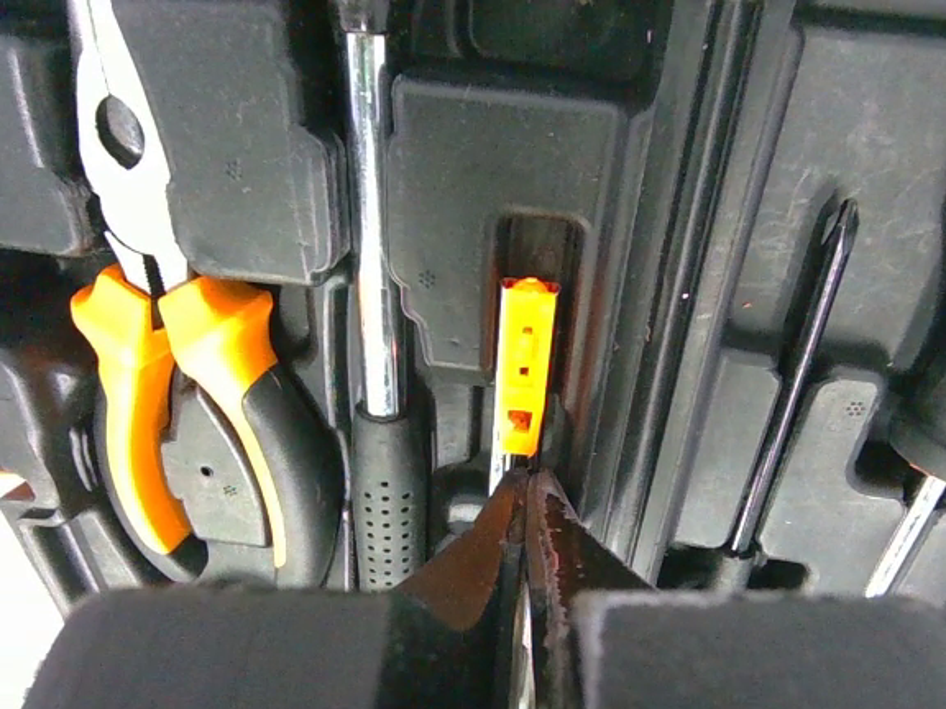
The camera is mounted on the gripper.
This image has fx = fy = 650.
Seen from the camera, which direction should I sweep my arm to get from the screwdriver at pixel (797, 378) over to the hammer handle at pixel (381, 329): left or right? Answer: Left
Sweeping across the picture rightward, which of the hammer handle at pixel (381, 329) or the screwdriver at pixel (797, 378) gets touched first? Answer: The hammer handle
